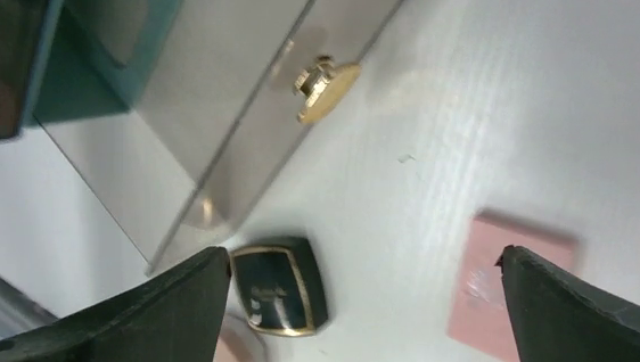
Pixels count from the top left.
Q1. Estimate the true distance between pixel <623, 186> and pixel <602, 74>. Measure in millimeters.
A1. Around 50 mm.

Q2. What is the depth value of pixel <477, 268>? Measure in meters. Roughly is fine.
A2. Around 0.26 m.

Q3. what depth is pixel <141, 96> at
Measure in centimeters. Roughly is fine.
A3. Around 39 cm.

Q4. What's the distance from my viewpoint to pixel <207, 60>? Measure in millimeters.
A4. Around 342 mm.

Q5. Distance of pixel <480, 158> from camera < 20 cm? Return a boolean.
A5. False

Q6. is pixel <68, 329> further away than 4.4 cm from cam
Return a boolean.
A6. True

